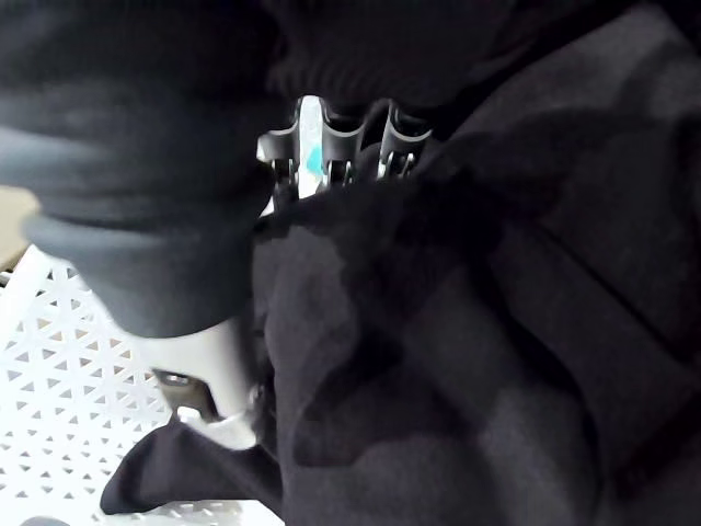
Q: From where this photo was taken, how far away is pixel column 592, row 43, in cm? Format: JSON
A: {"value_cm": 12.4}
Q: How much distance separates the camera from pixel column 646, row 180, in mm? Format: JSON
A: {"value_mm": 107}
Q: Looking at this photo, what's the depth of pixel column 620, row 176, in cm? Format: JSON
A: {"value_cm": 11.0}
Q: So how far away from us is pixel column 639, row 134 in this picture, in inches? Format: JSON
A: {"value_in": 4.5}
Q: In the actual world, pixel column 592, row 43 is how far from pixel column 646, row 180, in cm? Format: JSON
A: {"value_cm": 6.0}
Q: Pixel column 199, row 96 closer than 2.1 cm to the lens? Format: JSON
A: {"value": false}
